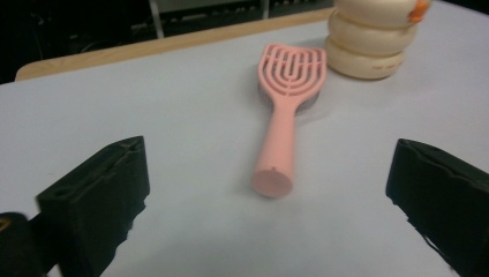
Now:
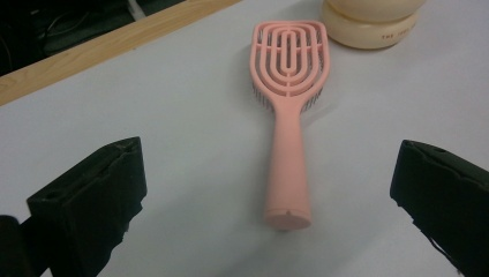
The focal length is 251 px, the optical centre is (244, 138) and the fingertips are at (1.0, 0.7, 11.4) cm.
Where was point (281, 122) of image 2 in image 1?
[278, 113]
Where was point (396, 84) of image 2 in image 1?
[383, 106]
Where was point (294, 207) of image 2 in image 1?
[279, 166]
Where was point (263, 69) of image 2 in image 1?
[269, 74]
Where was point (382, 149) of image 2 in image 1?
[367, 150]
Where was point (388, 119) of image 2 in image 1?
[374, 129]
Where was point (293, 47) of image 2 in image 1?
[296, 63]
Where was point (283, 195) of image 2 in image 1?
[270, 157]
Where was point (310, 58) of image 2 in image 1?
[310, 71]
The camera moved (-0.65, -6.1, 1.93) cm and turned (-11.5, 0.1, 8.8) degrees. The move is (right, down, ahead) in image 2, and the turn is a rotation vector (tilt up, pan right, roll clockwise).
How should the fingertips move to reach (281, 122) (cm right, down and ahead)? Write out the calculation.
Same point in image 1: (278, 113)
Lens distortion: small
Without the rotation = (278, 113) rotated by (11.5, -0.1, -8.8) degrees = (271, 55)
Shift in y = 55 - 122 = -67 px
Pixels from centre = 55 - 138 = -83 px
Depth = (focal length * move down - pixels from centre * move ahead) / shift = (251 * (-6.1) - (-83) * 1.93) / (-67) = (-1531.1 - (-160.19)) / (-67) = -1370.91 / (-67) = 20.5 cm
Right of the camera = (x - centre x) * depth / focal length = (281 - 244) * 20.5 / 251 = 3.0 cm
Down from the camera = (y - centre y) * depth / focal length = (122 - 138) * 20.5 / 251 = -1.3 cm
From the fingertips = (right, down, depth) - fingertips = (3.0, -1.3, 20.5) - (1.0, 0.7, 11.4) = (2.0, -2.0, 9.1) cm
Between the fingers? no
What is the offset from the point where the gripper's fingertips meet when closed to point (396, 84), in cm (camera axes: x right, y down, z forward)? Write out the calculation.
Same point in image 1: (383, 106)
Lens distortion: small
Without the rotation = (383, 106) rotated by (11.5, -0.1, -8.8) degrees = (379, 30)
Shift in y = 30 - 84 = -54 px
Pixels from centre = 30 - 138 = -108 px
Depth = (focal length * move down - pixels from centre * move ahead) / shift = (251 * (-6.1) - (-108) * 1.93) / (-54) = (-1531.1 - (-208.44)) / (-54) = -1322.66 / (-54) = 24.5 cm
Right of the camera = (x - centre x) * depth / focal length = (396 - 244) * 24.5 / 251 = 14.8 cm
Down from the camera = (y - centre y) * depth / focal length = (84 - 138) * 24.5 / 251 = -5.3 cm
From the fingertips = (right, down, depth) - fingertips = (14.8, -5.3, 24.5) - (1.0, 0.7, 11.4) = (13.8, -6.0, 13.1) cm
Between the fingers? no
